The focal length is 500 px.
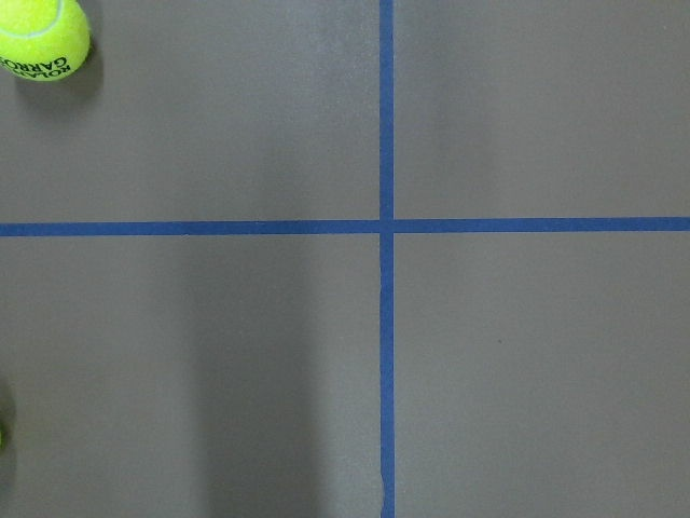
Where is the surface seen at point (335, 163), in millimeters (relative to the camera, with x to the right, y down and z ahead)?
(-7, -70, 372)

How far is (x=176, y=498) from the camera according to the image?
0.371 metres

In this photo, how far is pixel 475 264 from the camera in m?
0.368

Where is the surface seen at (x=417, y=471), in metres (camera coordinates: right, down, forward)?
(0.053, 0.158, 0.367)

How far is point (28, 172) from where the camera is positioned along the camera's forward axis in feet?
1.240

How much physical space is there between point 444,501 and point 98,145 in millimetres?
371

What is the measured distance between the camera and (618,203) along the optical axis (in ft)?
1.199

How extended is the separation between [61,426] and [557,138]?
0.429 meters

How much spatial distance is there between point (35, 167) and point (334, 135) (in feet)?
0.754

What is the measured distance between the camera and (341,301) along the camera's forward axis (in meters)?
0.370

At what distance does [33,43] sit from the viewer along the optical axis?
0.326 m

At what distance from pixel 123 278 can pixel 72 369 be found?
0.257 ft

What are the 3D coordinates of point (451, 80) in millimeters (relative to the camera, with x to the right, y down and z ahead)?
(79, -132, 370)

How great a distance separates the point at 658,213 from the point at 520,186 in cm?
10.3

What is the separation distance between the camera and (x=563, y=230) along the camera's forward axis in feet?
1.202

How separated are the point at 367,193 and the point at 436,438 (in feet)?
0.617

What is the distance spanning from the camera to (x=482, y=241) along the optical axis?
0.368m

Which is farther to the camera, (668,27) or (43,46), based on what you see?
(668,27)

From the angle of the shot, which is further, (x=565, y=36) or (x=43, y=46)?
(x=565, y=36)

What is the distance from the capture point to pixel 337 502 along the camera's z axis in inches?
14.49

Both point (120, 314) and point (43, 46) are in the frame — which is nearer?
point (43, 46)
